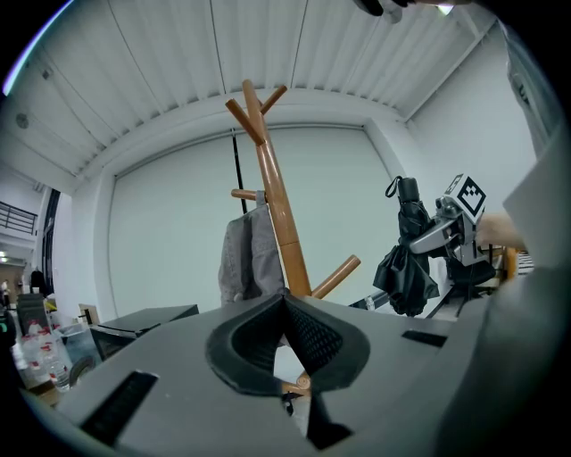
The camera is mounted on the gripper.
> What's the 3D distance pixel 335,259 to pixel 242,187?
approximately 100.2 centimeters
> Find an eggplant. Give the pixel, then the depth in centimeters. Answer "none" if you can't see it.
none
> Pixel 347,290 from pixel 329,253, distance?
approximately 35.6 centimeters
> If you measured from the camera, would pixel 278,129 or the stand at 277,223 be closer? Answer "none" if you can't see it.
the stand at 277,223
